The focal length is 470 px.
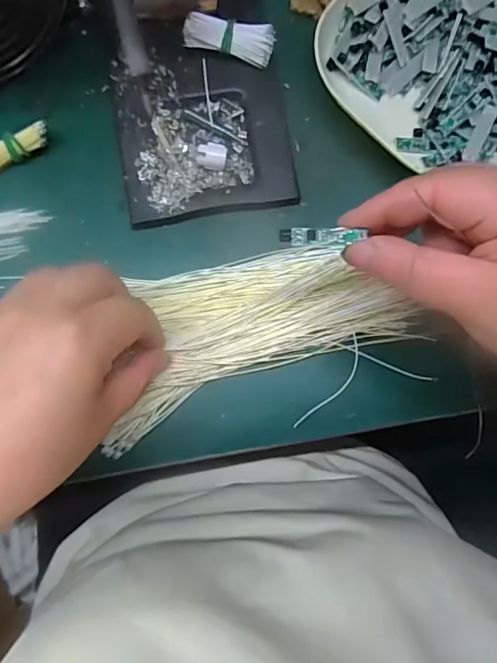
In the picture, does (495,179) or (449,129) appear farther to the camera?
(449,129)

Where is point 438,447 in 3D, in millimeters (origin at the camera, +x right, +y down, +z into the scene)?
(269, 163, 657)

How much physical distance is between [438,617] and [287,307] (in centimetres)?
16.0

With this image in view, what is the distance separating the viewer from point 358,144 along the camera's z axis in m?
0.283

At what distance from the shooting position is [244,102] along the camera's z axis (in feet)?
0.910

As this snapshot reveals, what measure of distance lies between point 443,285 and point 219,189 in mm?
149

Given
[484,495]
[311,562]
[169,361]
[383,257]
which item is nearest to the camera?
[383,257]

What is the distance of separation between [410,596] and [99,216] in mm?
249

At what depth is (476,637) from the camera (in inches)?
6.83

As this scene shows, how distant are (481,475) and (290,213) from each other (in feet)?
1.720

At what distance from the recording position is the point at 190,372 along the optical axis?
26.5 centimetres

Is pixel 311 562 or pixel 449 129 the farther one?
pixel 449 129

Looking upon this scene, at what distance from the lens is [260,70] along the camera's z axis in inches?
10.83

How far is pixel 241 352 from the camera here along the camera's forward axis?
26.8cm

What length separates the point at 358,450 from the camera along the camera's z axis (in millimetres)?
436

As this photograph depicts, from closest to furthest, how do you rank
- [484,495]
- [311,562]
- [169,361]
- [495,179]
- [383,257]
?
1. [495,179]
2. [383,257]
3. [311,562]
4. [169,361]
5. [484,495]

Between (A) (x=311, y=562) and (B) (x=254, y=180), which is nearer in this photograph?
(A) (x=311, y=562)

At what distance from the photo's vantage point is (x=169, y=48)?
273 mm

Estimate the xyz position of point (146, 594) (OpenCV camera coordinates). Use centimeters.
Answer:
(-4.6, 11.9, 21.1)

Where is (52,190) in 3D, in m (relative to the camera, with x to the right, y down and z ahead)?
(-0.117, -0.084, 0.278)

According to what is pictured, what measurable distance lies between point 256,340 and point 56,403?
11.9cm

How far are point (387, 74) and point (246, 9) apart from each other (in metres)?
0.096

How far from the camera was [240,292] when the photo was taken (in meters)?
0.269
